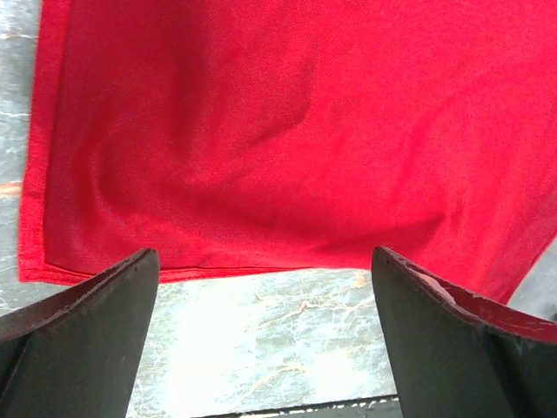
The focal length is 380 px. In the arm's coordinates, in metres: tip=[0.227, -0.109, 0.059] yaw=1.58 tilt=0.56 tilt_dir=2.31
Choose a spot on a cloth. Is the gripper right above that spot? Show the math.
Cloth: at (271, 135)
Spot straight below the gripper: (219, 200)
Offset right in the image: about 0.028 m
Offset up in the image: about 0.030 m
Image right, in the arm's axes = (cos(yaw), sin(yaw)) = (cos(1.58), sin(1.58)) = (-0.009, 1.000)
Image up, in the arm's axes = (-sin(yaw), cos(yaw)) = (-1.000, -0.009)
Move = offset right * image right + offset up * image up = 0.028 * (-0.009, 1.000) + 0.030 * (-1.000, -0.009) = (-0.030, 0.028) m
New position = tip + move = (0.227, -0.109) + (-0.030, 0.028) = (0.197, -0.081) m
Distance to move = sqrt((-0.030)^2 + 0.028^2) = 0.041 m
Lined up (within 0.02 m)? 0.041 >= 0.02, so no
